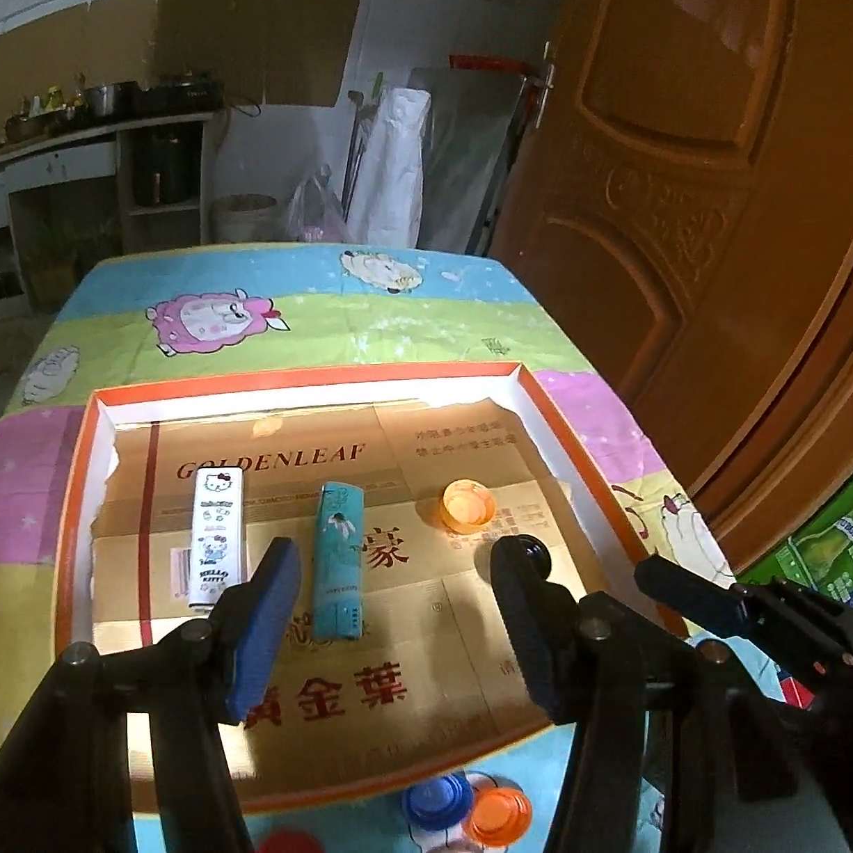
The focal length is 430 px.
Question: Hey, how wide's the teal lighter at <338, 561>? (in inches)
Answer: 1 inch

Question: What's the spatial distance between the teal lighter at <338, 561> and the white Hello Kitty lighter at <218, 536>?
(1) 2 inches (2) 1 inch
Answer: 1

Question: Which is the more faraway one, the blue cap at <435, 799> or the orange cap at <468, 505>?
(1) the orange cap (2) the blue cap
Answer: 1

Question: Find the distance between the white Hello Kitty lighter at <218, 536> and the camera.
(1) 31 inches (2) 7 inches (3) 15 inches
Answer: 2

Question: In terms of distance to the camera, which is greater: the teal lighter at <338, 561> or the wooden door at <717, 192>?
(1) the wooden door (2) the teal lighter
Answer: 1

